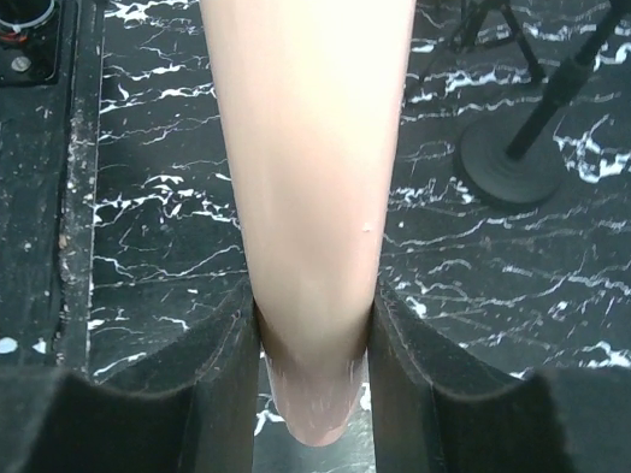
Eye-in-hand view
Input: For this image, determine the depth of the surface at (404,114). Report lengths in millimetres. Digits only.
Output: 502
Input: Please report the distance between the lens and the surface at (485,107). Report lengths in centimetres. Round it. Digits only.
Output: 51
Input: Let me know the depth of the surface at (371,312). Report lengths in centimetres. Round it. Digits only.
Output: 13
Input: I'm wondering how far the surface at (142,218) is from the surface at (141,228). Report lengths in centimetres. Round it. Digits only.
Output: 1
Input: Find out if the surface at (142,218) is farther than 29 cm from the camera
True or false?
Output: true
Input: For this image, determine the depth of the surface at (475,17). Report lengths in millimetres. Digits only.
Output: 470
